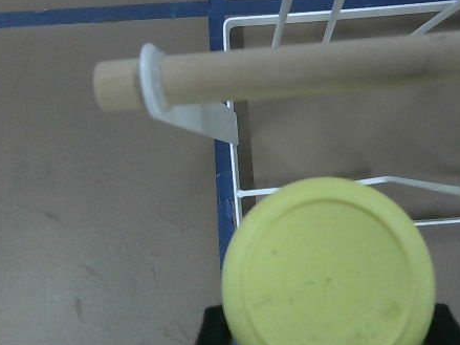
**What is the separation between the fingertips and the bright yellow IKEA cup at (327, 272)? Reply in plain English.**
Right now, the bright yellow IKEA cup at (327, 272) is 0.033 meters from the gripper tips.

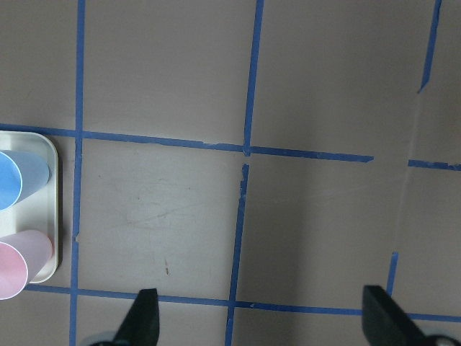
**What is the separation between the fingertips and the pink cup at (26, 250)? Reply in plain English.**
Right now, the pink cup at (26, 250) is 0.389 meters from the gripper tips.

